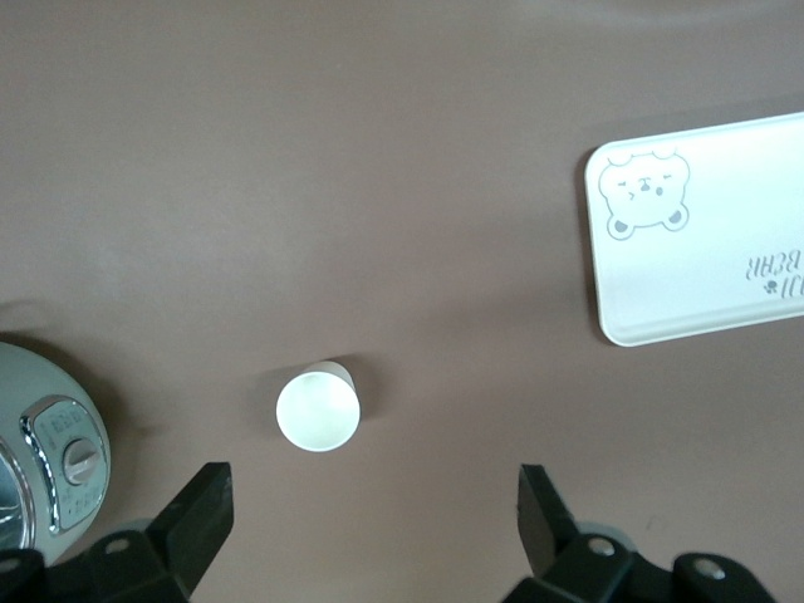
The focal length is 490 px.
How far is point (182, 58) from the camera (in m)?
0.48
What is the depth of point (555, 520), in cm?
11.7
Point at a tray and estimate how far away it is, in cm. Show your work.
Position in the image: (696, 210)
Endpoints: (688, 131), (718, 329)
Size in pixels = sqrt((718 - 688)^2 + (329 - 131)^2) = 200 px
Physical size ≈ 22.4 cm
Depth = focal length * physical size / size in pixels = 490 * 22.4 / 200 = 54.9 cm
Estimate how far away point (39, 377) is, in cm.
45.8
